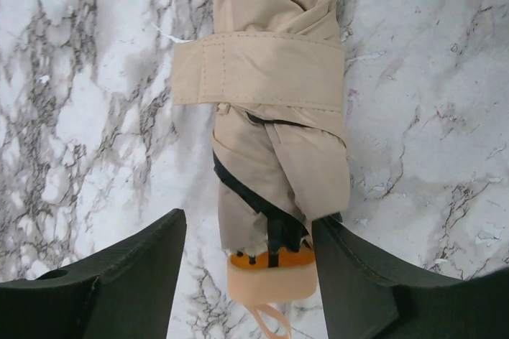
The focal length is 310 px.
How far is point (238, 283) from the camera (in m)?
0.177
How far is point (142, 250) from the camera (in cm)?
9.3
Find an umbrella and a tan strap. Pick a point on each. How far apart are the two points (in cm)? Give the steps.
Umbrella: at (263, 70), depth ~ 13.1 cm
Tan strap: at (236, 67), depth ~ 13.4 cm
Gap in the image plane ~ 1.2 cm
Depth gap = 13.4 - 13.1 = 0.3 cm
Total distance = sqrt(gap in the image plane**2 + depth gap**2) = sqrt(1.2**2 + 0.3**2) = 1.2 cm
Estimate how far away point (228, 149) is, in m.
0.143
